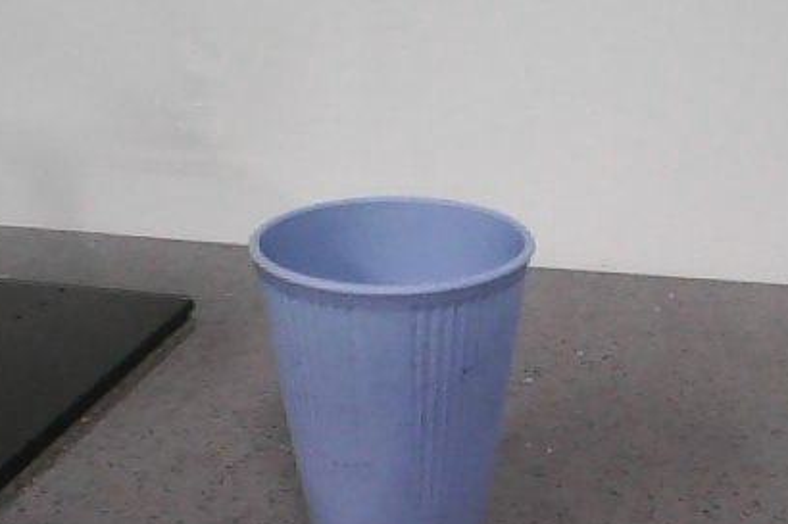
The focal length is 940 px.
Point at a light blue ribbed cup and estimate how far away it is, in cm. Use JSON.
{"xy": [391, 290], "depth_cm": 23.6}
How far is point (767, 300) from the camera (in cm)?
51.5
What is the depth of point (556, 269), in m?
0.554
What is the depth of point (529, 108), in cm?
53.0
